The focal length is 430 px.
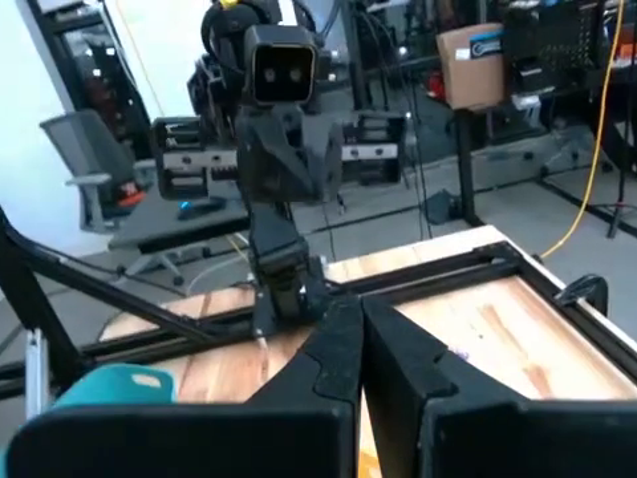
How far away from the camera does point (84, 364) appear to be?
674mm

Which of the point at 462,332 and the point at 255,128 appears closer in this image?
the point at 255,128

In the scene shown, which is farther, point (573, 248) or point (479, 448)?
point (573, 248)

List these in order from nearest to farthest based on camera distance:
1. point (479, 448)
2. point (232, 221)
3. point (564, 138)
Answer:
point (479, 448) → point (232, 221) → point (564, 138)

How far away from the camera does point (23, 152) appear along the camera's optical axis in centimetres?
300.0

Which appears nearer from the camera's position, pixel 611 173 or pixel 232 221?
pixel 232 221

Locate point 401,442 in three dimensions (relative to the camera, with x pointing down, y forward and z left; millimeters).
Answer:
(33, 69, -13)

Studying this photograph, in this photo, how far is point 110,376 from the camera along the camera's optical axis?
1.825ft

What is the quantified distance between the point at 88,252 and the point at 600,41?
362.1 cm

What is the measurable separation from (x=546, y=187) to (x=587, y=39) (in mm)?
1146

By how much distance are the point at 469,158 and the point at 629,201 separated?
974 mm

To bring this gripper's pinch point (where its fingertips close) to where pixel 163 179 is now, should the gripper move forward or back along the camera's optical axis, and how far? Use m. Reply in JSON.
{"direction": "forward", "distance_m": 0.196}

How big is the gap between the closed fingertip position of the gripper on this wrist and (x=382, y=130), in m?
0.249

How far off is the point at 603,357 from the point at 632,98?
2.477 metres

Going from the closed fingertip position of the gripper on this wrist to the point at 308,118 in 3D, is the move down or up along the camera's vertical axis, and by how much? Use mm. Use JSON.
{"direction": "up", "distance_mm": 105}

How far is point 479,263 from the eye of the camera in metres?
0.718

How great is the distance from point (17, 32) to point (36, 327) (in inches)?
131.20

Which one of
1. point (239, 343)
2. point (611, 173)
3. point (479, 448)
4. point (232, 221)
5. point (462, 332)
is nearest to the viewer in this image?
point (479, 448)

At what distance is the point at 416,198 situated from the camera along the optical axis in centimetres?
317.4

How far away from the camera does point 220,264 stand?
2.917 m

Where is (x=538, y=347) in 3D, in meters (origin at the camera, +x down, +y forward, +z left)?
(0.136, 0.534, -0.277)

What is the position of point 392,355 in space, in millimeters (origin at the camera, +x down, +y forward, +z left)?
(20, 73, -13)

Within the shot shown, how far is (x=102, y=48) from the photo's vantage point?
329.6 cm

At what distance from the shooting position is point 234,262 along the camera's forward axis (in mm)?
2910

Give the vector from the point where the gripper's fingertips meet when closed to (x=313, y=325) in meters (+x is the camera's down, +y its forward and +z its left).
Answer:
(0.118, 0.564, 0.019)

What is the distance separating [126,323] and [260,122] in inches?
24.82

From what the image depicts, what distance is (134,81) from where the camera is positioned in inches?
109.71
